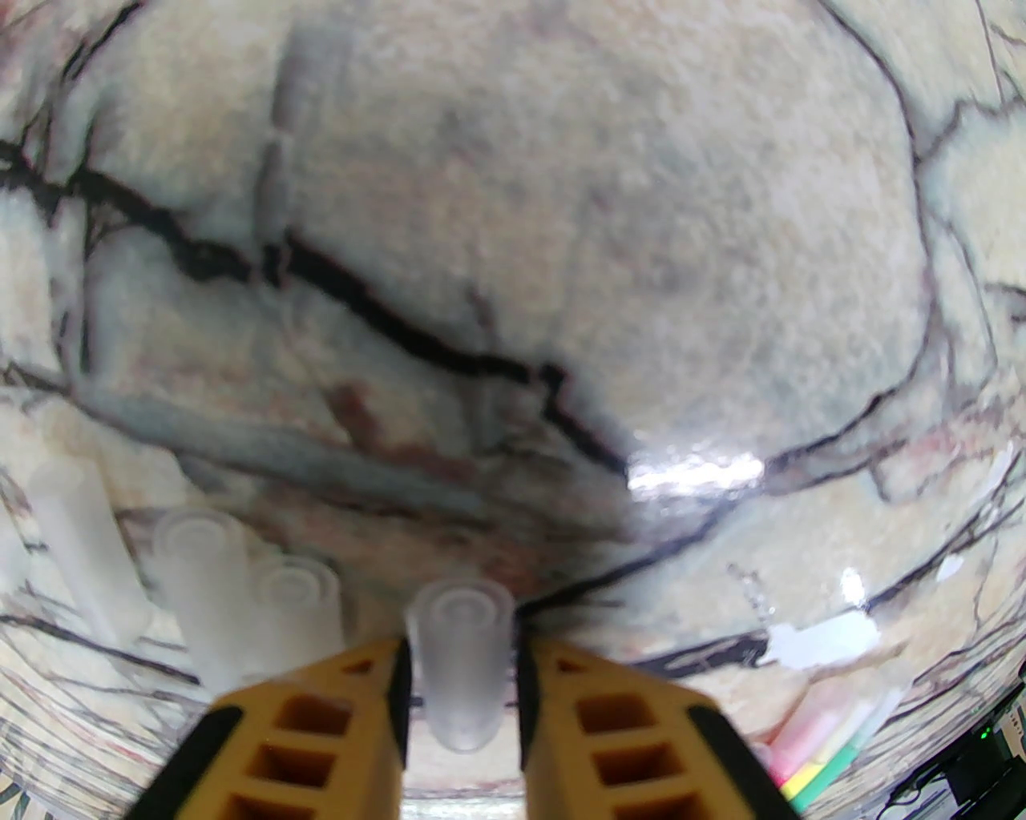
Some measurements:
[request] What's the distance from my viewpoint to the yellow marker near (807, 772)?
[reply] approximately 109 mm
